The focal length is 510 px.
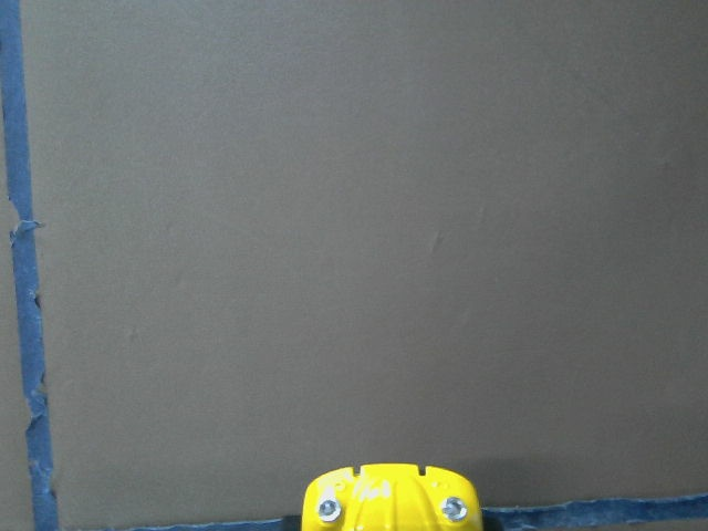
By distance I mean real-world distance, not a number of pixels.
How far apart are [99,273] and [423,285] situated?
0.129 metres

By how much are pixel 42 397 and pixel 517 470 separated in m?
0.188

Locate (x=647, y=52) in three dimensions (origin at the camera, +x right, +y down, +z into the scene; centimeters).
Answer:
(11.3, -8.3, 19.8)

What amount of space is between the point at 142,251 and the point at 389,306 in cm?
10.1

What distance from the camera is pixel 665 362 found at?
0.635 ft

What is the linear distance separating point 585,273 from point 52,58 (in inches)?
9.05

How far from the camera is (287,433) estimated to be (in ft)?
0.655

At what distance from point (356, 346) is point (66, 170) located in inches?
5.38

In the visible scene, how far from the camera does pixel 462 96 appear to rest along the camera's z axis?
20.1cm

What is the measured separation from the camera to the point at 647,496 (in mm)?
192

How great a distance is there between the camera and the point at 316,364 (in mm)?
200

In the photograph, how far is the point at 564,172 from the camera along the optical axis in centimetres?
19.8

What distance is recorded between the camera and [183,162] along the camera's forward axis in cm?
20.6

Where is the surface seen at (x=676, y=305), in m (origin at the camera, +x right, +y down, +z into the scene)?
(0.122, 0.014, 0.194)

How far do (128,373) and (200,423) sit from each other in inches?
1.37

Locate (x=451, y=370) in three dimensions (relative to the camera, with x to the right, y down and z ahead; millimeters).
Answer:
(37, 39, 197)

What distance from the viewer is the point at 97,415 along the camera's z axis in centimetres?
20.4

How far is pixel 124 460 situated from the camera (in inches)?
7.98
